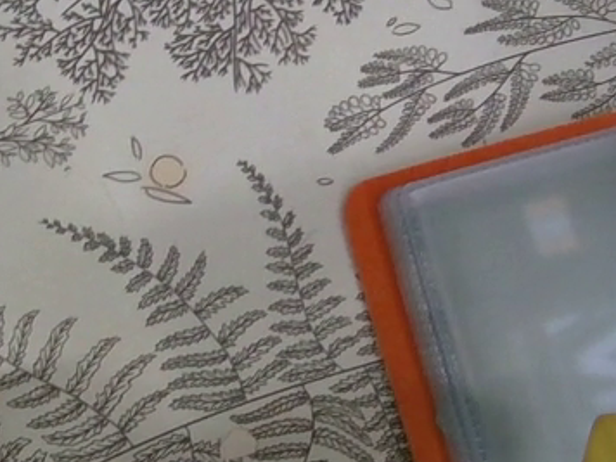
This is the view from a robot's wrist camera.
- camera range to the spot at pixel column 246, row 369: 0.139 m
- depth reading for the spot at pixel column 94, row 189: 0.139 m
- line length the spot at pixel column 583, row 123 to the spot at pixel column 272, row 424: 0.093 m
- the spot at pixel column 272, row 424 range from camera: 0.139 m
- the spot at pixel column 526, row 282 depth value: 0.148 m
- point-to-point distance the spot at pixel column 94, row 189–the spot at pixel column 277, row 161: 0.040 m
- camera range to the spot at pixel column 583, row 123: 0.153 m
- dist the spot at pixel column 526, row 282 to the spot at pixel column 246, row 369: 0.062 m
